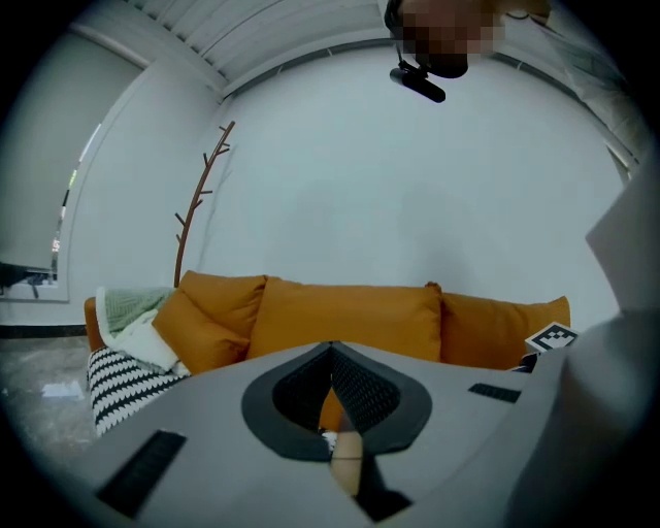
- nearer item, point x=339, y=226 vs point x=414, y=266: point x=414, y=266
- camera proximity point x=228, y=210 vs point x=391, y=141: point x=391, y=141
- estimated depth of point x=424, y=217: 495 mm
